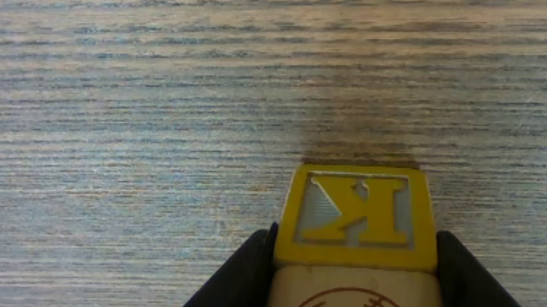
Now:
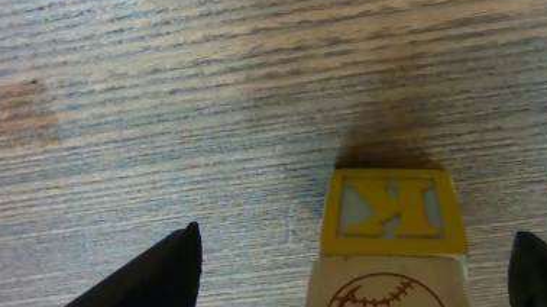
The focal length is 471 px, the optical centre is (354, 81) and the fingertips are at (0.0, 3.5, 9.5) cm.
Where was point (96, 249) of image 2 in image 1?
[2, 215]
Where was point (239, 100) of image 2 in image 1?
[176, 76]
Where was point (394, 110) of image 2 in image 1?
[344, 111]
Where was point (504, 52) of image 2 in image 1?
[470, 66]
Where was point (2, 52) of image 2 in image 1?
out of view
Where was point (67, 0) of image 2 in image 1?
out of view
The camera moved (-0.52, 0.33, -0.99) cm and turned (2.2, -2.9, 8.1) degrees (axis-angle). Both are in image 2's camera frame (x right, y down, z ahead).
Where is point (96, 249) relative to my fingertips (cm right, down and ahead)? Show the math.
Match in image 1: (2, 215)
Lens distortion: small
Without the rotation = (2, 215) rotated by (-2.2, 2.9, -8.1) degrees = (56, 276)
Disparity in x = 56 - 96 = -40 px
Pixels from centre = 56 - 354 = -298 px
Depth = (focal length * move right - pixels from centre * move ahead) / disparity = (471 * (-0.52) - (-298) * (-0.99)) / (-40) = (-244.92 - 295.02) / (-40) = -539.94 / (-40) = 13.5 cm
Right of the camera = (x - centre x) * depth / focal length = (96 - 354) * 13.5 / 471 = -7.4 cm
Down from the camera = (y - centre y) * depth / focal length = (249 - 81) * 13.5 / 471 = 4.8 cm
From the fingertips = (right, down, depth) - fingertips = (-7.4, 4.8, 13.5) - (0.0, 3.5, 9.5) = (-7.4, 1.3, 4.0) cm
Between the fingers? no
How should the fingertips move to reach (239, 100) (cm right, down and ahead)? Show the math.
Match in image 1: (176, 76)
Lens distortion: small
Without the rotation = (176, 76) rotated by (-2.2, 2.9, -8.1) degrees = (205, 117)
Disparity in x = 205 - 239 = -34 px
Pixels from centre = 205 - 354 = -149 px
Depth = (focal length * move right - pixels from centre * move ahead) / disparity = (471 * (-0.52) - (-149) * (-0.99)) / (-34) = (-244.92 - 147.51) / (-34) = -392.43 / (-34) = 11.5 cm
Right of the camera = (x - centre x) * depth / focal length = (239 - 354) * 11.5 / 471 = -2.8 cm
Down from the camera = (y - centre y) * depth / focal length = (100 - 81) * 11.5 / 471 = 0.5 cm
From the fingertips = (right, down, depth) - fingertips = (-2.8, 0.5, 11.5) - (0.0, 3.5, 9.5) = (-2.8, -3.0, 2.0) cm
Between the fingers? no
